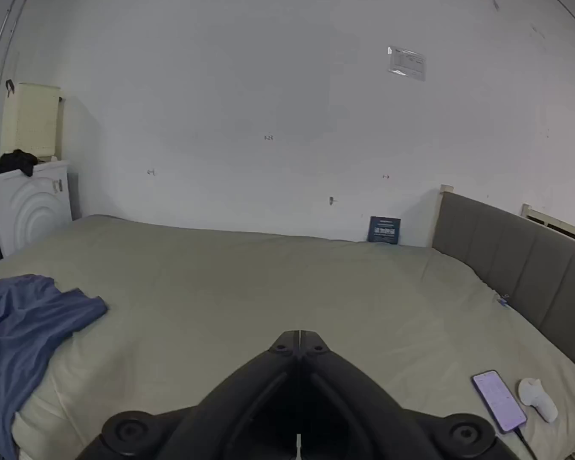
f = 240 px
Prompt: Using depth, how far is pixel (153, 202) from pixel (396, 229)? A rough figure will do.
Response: 53 in

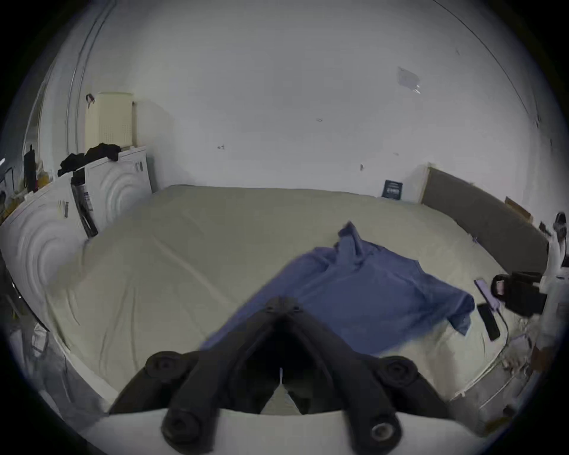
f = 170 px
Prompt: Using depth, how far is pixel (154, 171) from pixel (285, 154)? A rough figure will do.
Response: 43 in

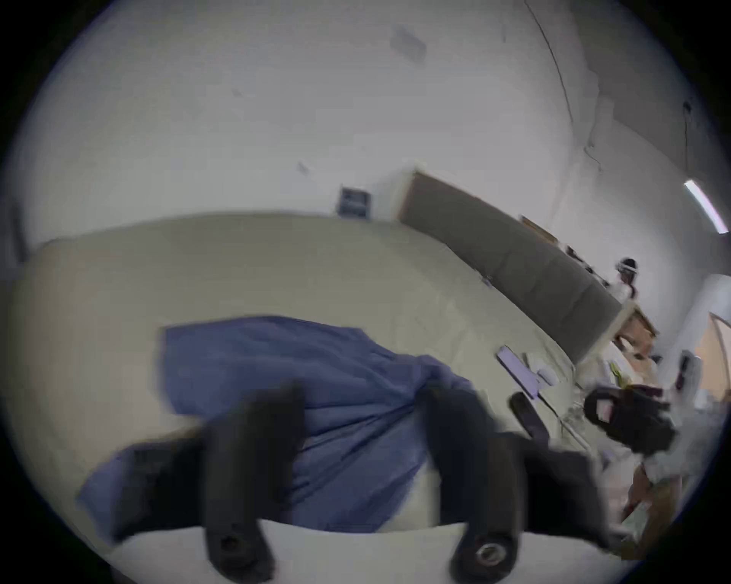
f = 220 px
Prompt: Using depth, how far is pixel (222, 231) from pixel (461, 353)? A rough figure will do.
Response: 30 in

